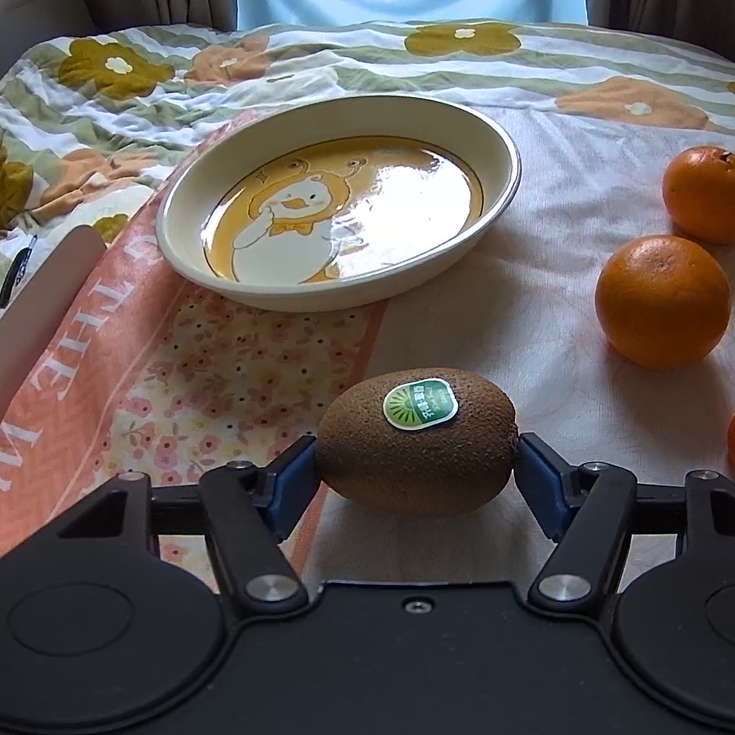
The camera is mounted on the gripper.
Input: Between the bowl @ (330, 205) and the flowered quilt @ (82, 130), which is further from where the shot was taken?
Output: the flowered quilt
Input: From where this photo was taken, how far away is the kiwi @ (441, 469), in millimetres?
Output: 126 mm
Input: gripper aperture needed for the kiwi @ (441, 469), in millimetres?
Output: 55 mm
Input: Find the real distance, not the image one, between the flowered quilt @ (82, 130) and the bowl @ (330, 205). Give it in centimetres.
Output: 91.7 cm
